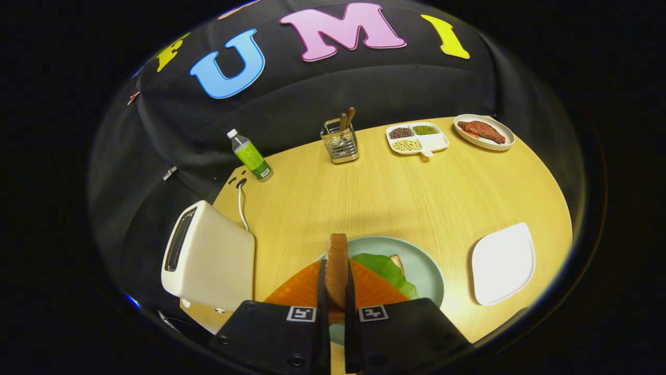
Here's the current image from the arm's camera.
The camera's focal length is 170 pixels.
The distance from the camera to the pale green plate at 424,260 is 7.9 inches.
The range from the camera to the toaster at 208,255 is 7.3 inches.
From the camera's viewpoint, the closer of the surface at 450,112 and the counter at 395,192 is the counter at 395,192.
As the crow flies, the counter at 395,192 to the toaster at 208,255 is 14.0 inches.
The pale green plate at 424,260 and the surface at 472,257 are 3.3 inches apart.
